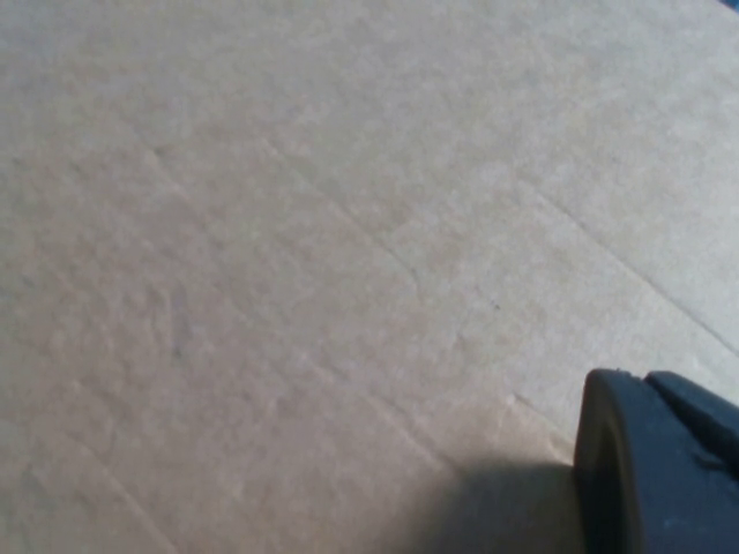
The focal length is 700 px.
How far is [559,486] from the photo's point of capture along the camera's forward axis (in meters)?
0.12

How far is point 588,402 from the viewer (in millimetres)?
111

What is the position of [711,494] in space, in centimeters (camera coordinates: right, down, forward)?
(3.9, 2.3, 7.8)

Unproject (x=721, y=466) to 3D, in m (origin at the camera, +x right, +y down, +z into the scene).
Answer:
(0.043, 0.022, 0.085)

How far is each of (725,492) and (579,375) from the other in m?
0.05

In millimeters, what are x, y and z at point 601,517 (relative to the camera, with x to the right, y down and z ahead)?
(34, 33, 101)

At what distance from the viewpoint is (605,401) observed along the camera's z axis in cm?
10.3

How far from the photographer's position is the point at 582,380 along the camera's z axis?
127 millimetres

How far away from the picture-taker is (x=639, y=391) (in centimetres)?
10.9

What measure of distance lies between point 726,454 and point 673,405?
0.02 metres

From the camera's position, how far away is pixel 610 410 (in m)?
0.10

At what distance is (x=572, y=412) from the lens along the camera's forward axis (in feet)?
0.41

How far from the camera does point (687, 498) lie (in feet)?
0.25

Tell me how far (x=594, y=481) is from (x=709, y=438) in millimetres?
19

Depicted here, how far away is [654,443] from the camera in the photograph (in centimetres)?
9.0

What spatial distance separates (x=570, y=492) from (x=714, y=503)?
1.76 inches
